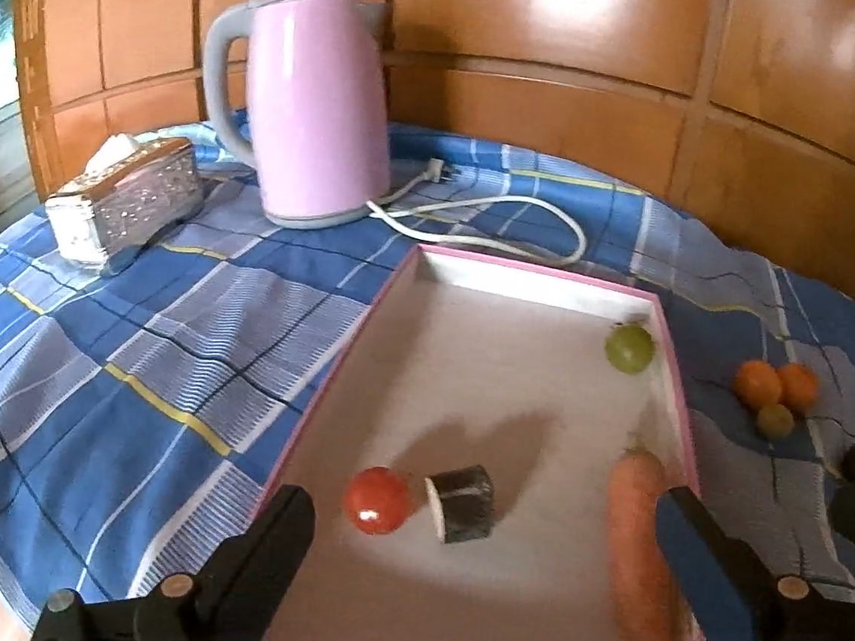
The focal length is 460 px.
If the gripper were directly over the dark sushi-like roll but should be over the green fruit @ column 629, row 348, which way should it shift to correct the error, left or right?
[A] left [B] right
B
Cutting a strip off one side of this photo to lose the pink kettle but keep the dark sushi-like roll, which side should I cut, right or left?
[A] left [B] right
A
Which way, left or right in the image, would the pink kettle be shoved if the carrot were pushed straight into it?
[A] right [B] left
B
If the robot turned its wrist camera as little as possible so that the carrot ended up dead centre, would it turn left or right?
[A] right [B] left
A
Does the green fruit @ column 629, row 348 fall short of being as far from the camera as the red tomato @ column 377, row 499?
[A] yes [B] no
B
